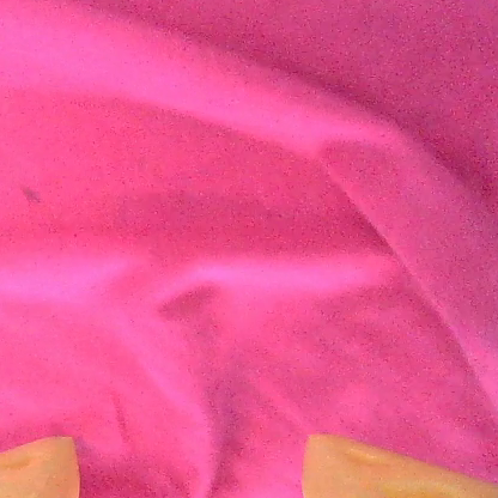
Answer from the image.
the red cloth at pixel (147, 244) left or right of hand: Left
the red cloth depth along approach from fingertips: 6.0 cm
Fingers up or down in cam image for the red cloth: Up
